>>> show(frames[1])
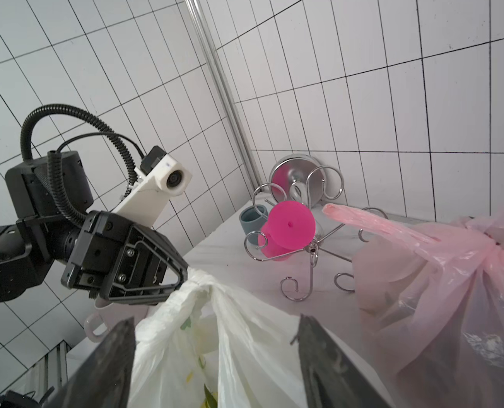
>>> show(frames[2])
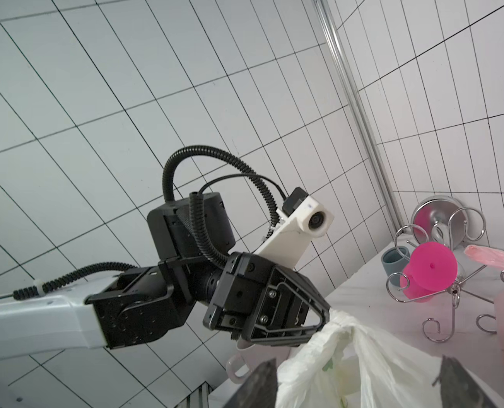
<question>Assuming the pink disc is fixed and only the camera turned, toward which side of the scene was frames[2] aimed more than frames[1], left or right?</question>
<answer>left</answer>
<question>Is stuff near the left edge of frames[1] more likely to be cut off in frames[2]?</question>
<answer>no</answer>
